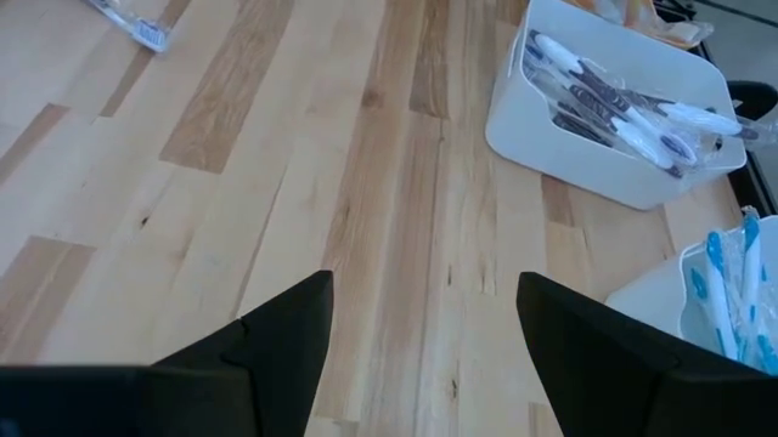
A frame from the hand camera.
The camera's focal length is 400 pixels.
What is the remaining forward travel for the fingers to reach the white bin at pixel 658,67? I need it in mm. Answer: 312 millimeters
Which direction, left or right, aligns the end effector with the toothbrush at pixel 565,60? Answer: right
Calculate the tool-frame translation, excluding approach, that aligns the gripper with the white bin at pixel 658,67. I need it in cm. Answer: 25.0 centimeters to the right, then 6.2 centimeters up
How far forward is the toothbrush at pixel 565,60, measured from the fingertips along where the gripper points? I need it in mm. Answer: 287 millimeters
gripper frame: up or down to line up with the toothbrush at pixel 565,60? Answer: up
